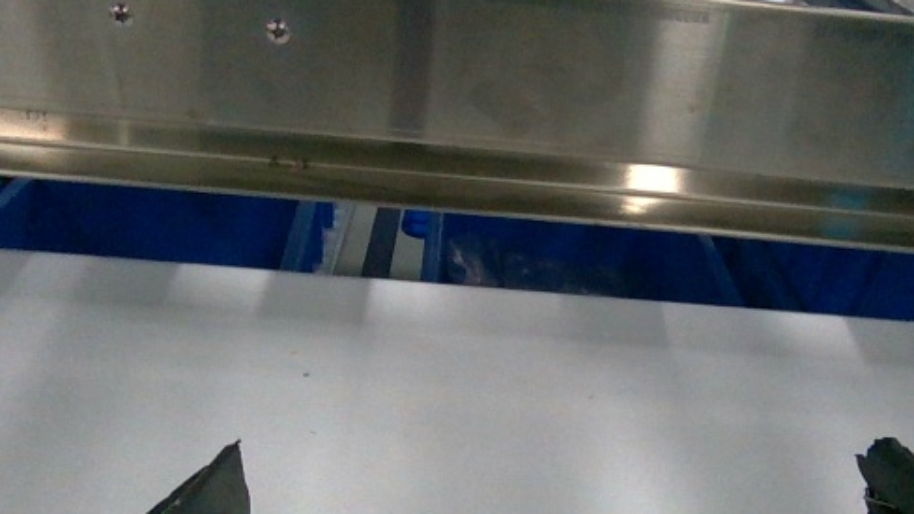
The planar move that aligns the end effector with the shiny steel rail at (x=331, y=64) is 6.5 centimetres left and 0.9 centimetres up.
The forward distance from the fingertips along the gripper's axis to the shiny steel rail at (x=331, y=64) is 21.8 centimetres.
